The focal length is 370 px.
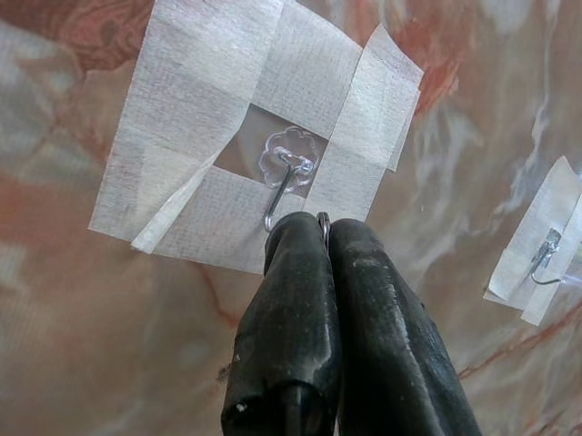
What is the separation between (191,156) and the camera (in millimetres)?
114

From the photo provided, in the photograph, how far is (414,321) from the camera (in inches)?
2.33

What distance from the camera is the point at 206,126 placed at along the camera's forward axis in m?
0.11

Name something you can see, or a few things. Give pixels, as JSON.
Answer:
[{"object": "clear stick-on hook", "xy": [285, 168]}]

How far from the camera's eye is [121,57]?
0.319 ft

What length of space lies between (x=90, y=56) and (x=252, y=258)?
0.267 feet

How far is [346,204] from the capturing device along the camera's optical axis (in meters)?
0.15

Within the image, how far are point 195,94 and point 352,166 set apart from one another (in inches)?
2.64

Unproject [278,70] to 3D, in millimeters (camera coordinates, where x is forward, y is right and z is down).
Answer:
(119, -3, -46)

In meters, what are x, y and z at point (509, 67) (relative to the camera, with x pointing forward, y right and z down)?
(0.175, 0.107, -0.070)

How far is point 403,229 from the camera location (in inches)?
6.83

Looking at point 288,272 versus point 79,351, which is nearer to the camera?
point 288,272

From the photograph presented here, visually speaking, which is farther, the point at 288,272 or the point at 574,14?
the point at 574,14

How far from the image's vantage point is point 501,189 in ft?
0.66

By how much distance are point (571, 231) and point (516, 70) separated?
0.14 metres

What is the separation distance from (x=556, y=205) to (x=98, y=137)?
0.846ft

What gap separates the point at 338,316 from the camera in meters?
0.06

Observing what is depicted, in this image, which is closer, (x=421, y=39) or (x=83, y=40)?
(x=83, y=40)
